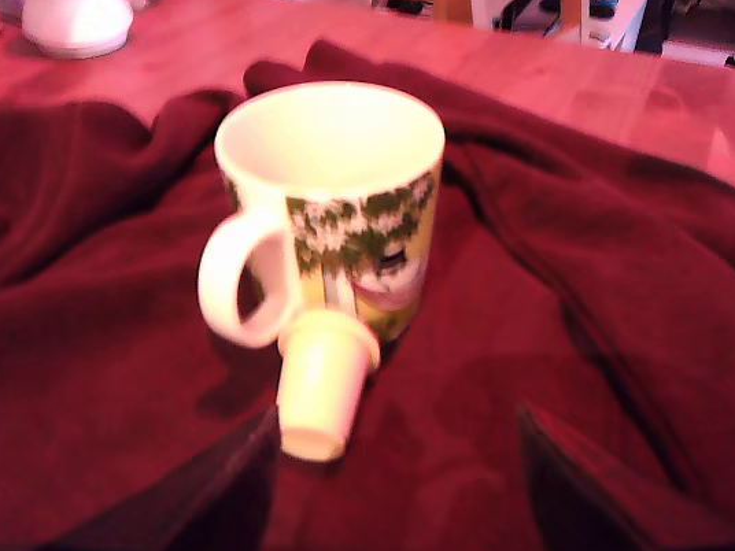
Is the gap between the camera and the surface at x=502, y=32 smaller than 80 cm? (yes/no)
Yes
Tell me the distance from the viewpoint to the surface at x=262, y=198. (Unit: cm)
20 cm
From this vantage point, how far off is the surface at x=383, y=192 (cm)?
20 cm
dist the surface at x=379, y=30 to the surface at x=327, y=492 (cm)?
45 cm
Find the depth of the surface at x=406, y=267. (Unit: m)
0.23 m
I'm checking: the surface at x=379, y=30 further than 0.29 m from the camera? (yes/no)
Yes
